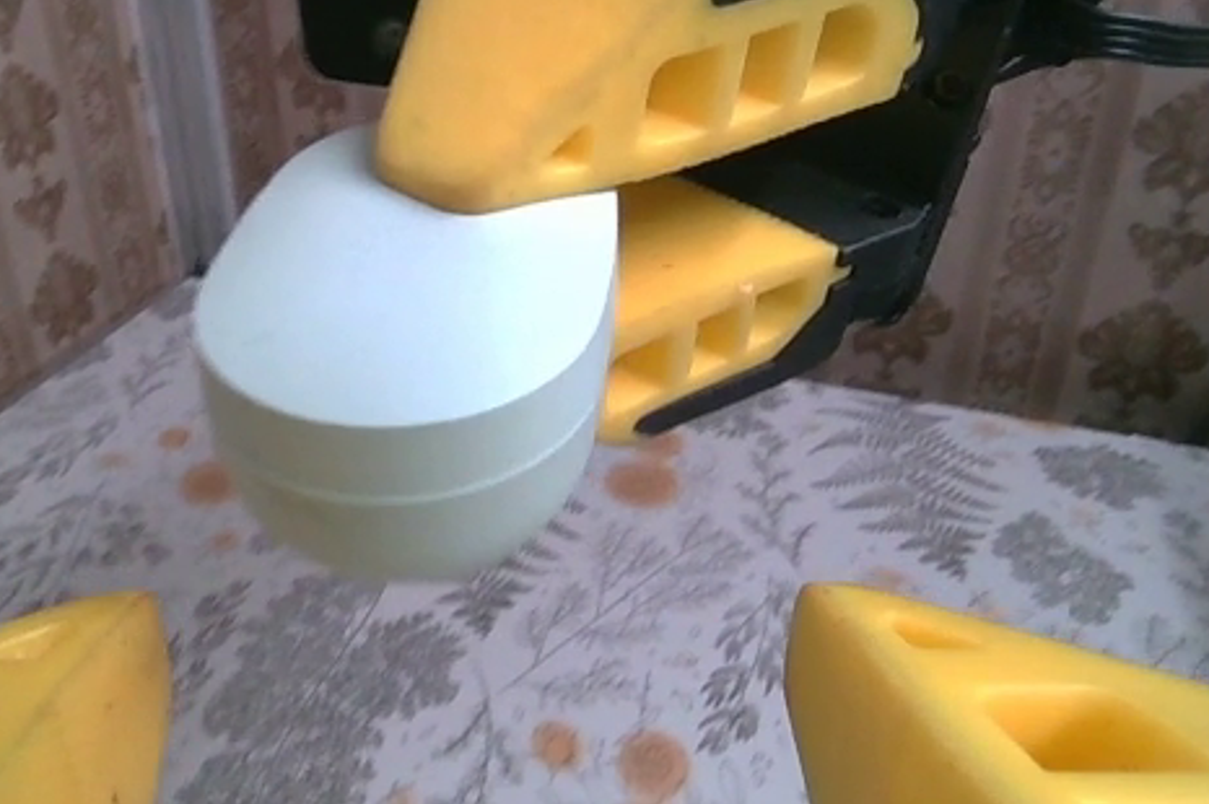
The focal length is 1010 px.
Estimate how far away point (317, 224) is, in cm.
10.0
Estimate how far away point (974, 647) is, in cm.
7.5
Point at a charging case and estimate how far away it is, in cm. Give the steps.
Location: (406, 354)
Edge pixels: (194, 307), (598, 415)
Span in pixels = √((598 - 194)² + (415 - 307)²) = 418 px
Actual span ≈ 3.9 cm
Depth = focal length · actual span / span in pixels = 1010 · 3.9 / 418 = 9.4 cm
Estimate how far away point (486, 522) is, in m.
0.09
